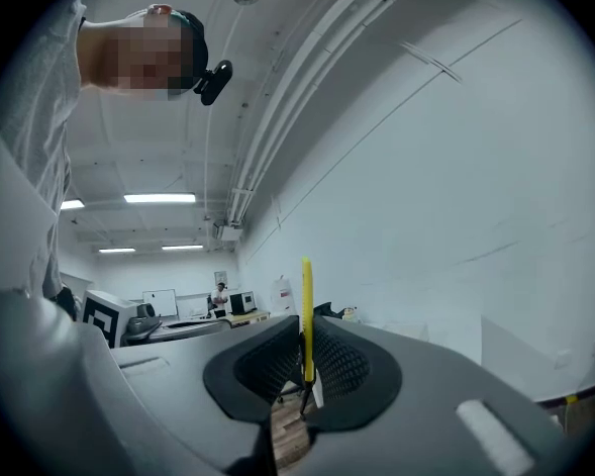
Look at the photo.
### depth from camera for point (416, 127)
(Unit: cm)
Approx. 66 centimeters.

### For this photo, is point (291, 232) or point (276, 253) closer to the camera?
Point (291, 232).

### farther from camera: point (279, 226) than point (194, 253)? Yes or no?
No.

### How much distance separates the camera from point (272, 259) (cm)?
Approx. 276 centimeters.

